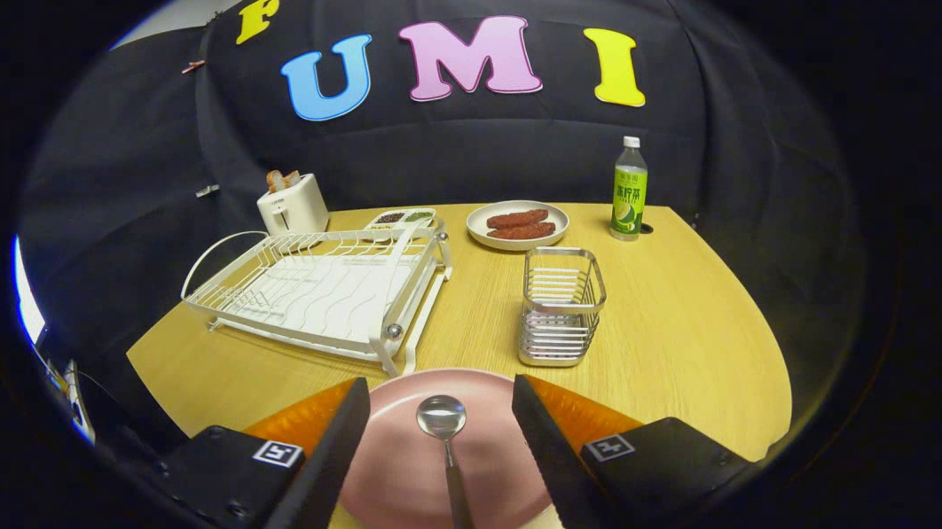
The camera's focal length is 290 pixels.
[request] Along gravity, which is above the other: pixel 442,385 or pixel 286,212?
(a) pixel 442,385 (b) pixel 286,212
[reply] (b) pixel 286,212
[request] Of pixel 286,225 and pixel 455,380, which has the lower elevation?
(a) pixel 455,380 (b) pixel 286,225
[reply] (a) pixel 455,380
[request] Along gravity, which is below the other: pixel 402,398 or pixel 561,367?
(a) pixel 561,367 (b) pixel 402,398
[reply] (a) pixel 561,367
